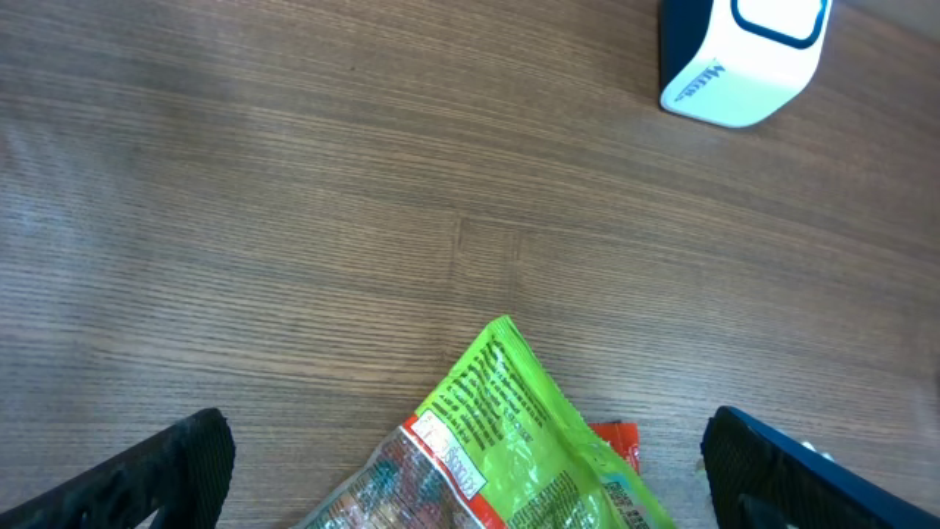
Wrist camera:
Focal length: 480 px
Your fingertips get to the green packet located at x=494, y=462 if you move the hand 11 mm right, 111 mm down and 92 mm forward.
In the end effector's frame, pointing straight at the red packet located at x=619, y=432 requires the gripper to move down.
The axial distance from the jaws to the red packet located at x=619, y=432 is 131 mm.
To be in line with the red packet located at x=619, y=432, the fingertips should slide 84 mm right.
